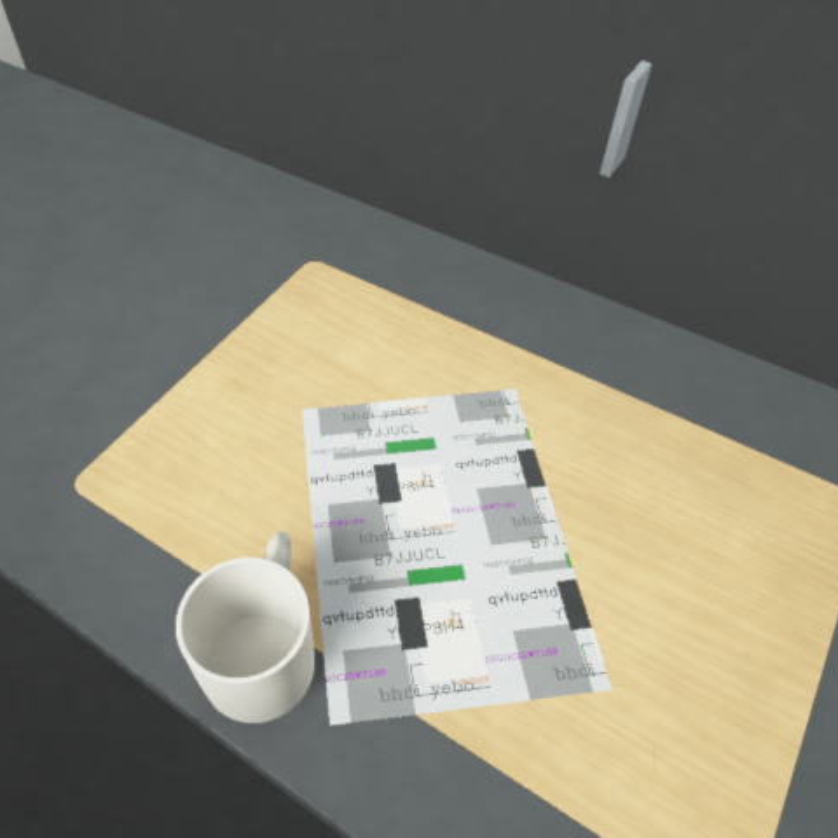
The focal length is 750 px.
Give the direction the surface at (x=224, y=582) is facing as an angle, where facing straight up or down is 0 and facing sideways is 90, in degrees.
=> 90 degrees
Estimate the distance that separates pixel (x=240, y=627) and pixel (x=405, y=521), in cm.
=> 16.5 cm
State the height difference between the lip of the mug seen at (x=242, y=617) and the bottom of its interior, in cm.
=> 8.5 cm
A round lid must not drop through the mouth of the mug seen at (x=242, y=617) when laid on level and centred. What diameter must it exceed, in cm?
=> 8.2 cm
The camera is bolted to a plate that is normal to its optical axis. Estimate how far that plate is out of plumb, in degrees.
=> 51 degrees
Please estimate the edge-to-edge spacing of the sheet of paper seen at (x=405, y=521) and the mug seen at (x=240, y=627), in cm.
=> 0.8 cm
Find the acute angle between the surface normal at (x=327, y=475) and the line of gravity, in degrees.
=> 0 degrees
